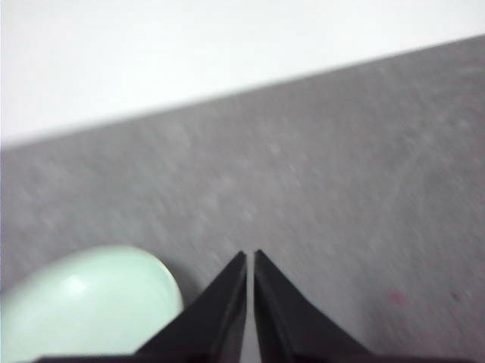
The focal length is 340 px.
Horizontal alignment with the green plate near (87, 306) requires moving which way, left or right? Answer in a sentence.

For alignment with the green plate near (87, 306), the direction of travel is left.

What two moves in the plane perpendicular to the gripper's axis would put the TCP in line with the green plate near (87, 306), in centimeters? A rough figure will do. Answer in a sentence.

Move the gripper 15 cm to the left and 15 cm down.

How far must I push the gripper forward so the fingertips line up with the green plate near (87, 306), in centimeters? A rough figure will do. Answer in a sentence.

Projected onto the approach axis, the distance from the fingertips to the green plate near (87, 306) comes to 15 cm.

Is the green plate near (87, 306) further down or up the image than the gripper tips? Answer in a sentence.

The green plate near (87, 306) is further down in the image.

